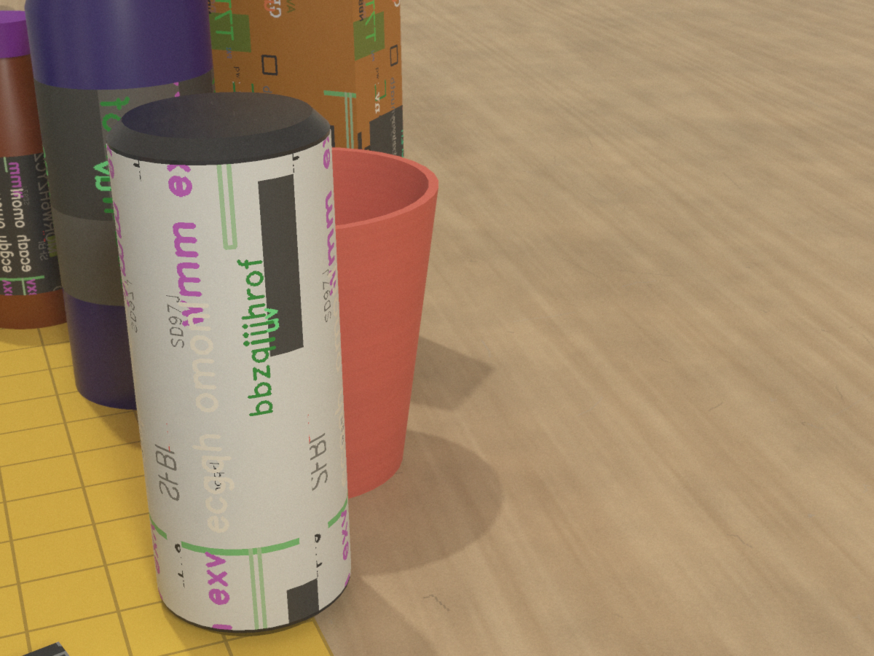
How far does the camera sit from the can seen at (235, 354)?
=> approximately 30.9 cm
Estimate the real-world distance between the can seen at (235, 354) and the surface at (301, 496).
=> approximately 4.4 cm
i need the depth for the surface at (165, 281)
=> approximately 30.4 cm
depth from camera for the surface at (312, 197)
=> approximately 30.8 cm
What's the z-distance of the surface at (301, 496) from the camera?
=> approximately 33.1 cm
What's the camera depth reading for the surface at (325, 89)?
=> approximately 46.3 cm
Looking at this photo, is the surface at (280, 44) farther from the camera than the surface at (241, 219)? Return a boolean.
=> true
